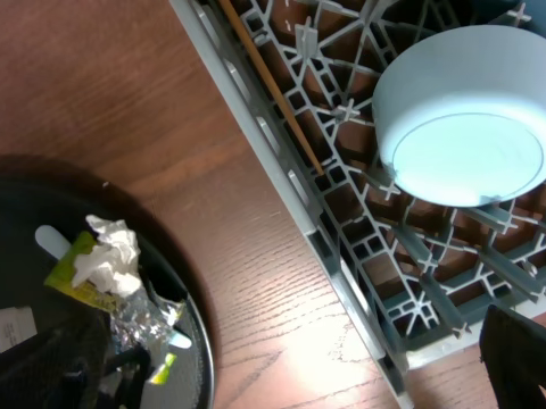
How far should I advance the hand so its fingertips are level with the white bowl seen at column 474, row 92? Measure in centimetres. 12 centimetres
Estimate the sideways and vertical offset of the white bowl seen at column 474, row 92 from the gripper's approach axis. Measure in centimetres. 9 centimetres right / 5 centimetres up
